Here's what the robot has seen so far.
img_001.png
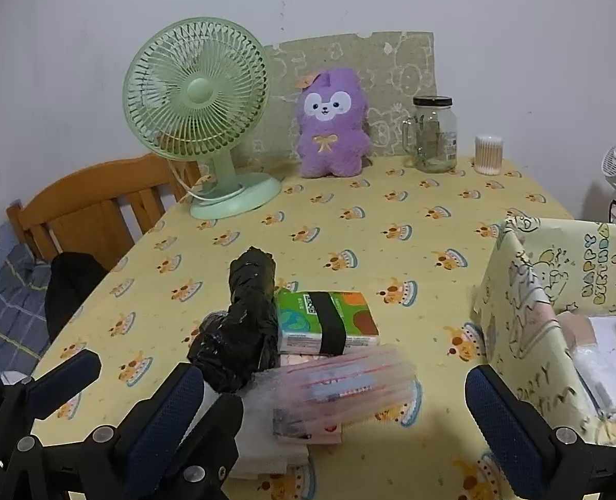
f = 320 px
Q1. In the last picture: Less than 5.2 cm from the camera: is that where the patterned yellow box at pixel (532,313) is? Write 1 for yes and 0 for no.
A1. 0

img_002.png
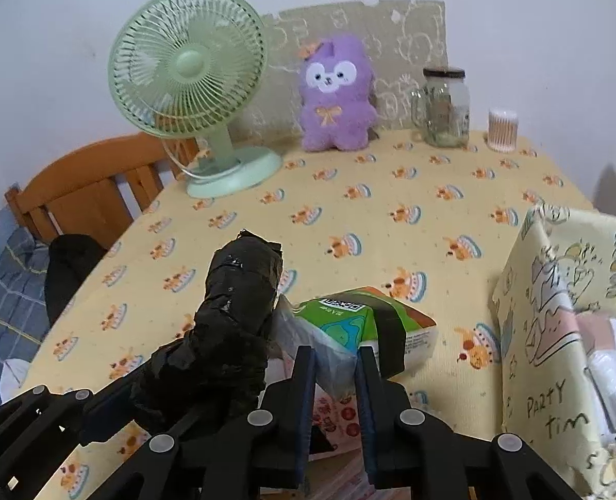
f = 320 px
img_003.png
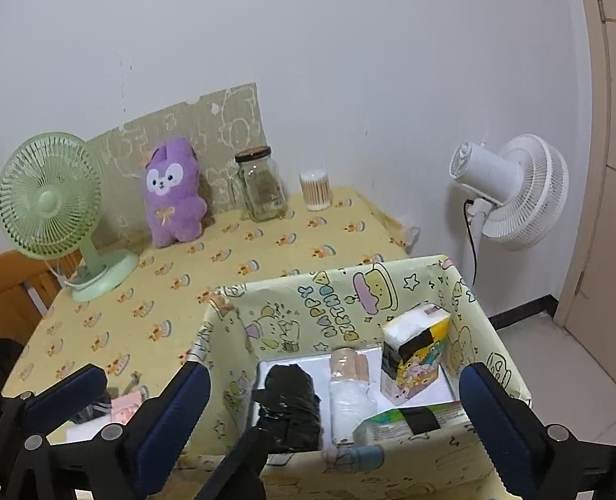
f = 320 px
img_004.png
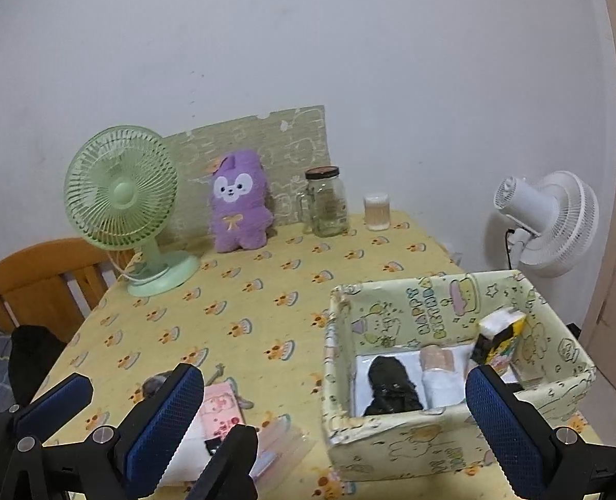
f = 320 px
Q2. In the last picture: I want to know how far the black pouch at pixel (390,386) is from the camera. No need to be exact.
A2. about 24 cm

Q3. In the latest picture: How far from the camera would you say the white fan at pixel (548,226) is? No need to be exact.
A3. about 61 cm

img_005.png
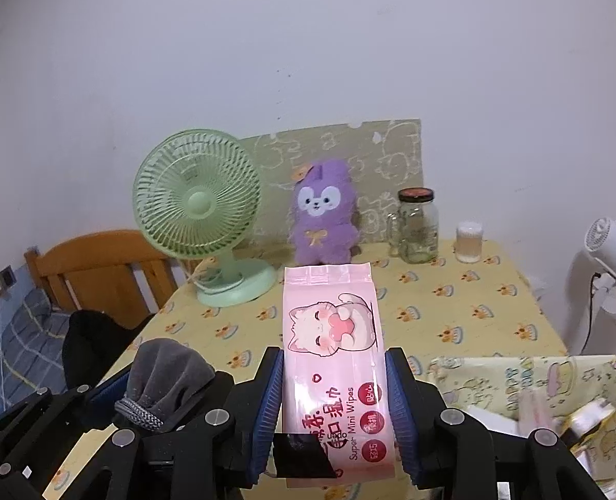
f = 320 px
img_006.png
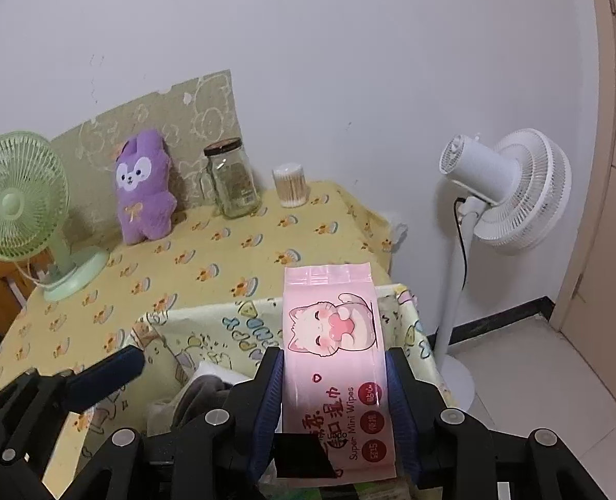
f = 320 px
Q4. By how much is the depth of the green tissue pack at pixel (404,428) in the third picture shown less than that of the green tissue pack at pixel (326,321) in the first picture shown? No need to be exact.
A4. 6 cm

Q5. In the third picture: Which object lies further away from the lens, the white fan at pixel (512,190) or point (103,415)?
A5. the white fan at pixel (512,190)

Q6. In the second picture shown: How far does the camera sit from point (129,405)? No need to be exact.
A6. about 11 cm

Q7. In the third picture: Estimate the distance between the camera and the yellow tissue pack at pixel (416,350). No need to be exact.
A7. about 20 cm

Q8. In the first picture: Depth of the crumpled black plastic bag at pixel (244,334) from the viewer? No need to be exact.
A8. about 19 cm

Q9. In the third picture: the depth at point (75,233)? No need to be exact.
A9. about 45 cm

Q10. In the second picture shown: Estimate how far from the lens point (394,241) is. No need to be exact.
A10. about 31 cm

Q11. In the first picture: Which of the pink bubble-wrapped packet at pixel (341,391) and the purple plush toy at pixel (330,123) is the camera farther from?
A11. the purple plush toy

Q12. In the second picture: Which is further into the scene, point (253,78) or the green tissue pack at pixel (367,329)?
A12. point (253,78)

